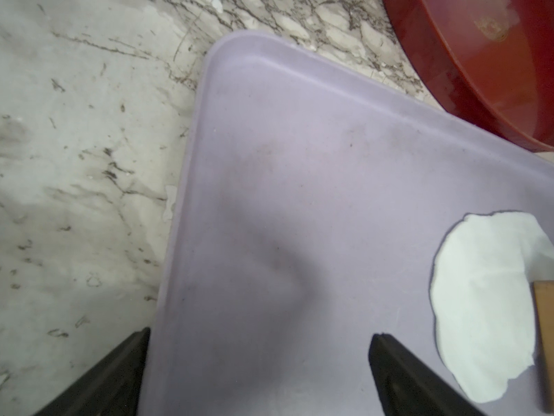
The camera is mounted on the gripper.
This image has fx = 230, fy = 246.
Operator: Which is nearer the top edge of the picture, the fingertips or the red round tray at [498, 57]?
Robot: the red round tray at [498, 57]
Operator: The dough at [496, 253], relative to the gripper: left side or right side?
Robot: right
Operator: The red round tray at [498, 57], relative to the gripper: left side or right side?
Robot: right
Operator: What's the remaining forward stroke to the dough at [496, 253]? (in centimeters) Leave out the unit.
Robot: 7.6
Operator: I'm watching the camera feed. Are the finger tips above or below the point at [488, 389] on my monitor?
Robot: above
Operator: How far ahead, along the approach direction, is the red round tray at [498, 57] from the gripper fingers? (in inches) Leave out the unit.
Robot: 8.1
